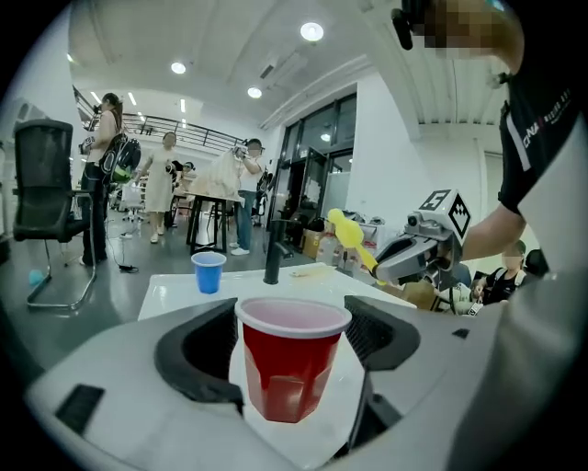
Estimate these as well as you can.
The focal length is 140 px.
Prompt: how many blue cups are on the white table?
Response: There is one blue cup on the table.

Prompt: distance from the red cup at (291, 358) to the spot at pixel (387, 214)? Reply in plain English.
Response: In the real scene, the red cup at (291, 358) and the spot at pixel (387, 214) are separated by 2.67 meters, point to point.

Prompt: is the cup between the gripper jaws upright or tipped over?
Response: Upright

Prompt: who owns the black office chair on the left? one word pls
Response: Unknown

